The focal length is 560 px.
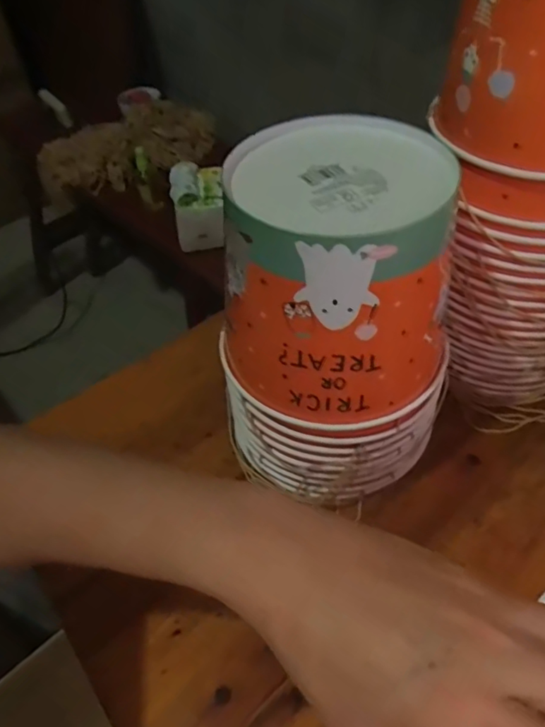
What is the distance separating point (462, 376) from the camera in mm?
484

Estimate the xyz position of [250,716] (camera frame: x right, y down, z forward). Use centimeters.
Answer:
(-1.3, 21.3, 33.5)

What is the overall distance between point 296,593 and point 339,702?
1.45 inches

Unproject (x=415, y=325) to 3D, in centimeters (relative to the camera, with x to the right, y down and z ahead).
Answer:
(8.3, -2.2, 32.3)

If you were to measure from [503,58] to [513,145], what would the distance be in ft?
0.159

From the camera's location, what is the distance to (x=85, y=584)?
0.411m

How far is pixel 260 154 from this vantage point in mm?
333

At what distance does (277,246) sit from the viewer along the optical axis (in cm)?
28.1

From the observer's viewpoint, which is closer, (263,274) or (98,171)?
(263,274)

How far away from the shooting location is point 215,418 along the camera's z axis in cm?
48.5

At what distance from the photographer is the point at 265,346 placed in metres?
0.334

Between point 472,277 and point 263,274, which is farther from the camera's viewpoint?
point 472,277

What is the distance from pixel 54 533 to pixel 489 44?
0.352m

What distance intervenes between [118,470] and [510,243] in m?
0.292

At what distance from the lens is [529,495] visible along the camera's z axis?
41.2cm

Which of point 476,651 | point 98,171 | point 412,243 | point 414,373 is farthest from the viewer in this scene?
point 98,171

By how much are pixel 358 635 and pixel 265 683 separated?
0.194 metres

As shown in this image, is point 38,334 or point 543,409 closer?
point 543,409

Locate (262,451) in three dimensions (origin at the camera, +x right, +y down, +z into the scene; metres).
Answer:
(-0.007, 0.065, 0.411)

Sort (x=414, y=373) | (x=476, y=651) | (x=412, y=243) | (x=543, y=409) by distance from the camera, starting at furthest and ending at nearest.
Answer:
(x=543, y=409) > (x=414, y=373) > (x=412, y=243) > (x=476, y=651)

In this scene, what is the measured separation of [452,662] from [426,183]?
228 millimetres

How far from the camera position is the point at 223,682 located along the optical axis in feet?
1.145

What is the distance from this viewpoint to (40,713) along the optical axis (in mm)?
633
